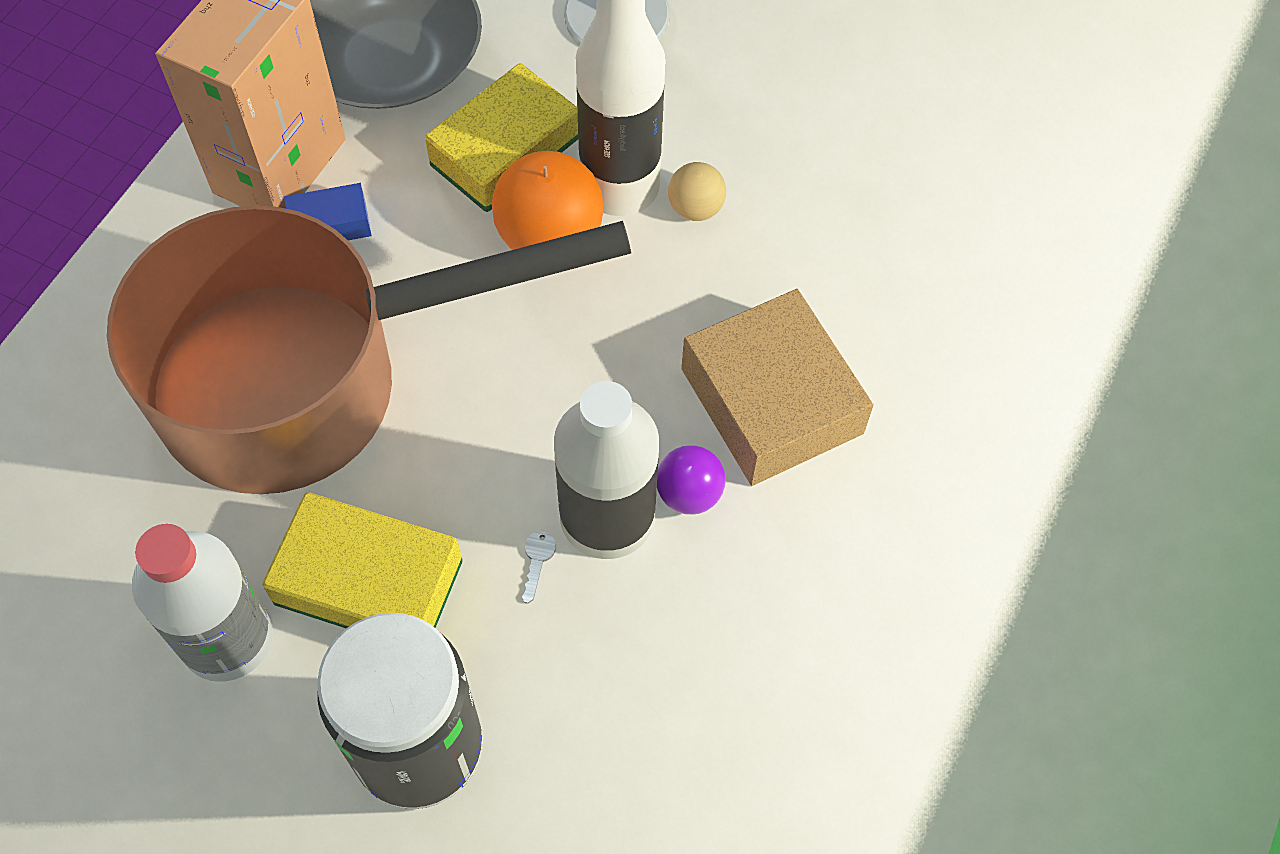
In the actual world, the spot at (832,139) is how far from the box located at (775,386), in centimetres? 25.1
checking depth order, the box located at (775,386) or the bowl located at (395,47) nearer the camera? box
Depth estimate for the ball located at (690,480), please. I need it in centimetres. 94.9
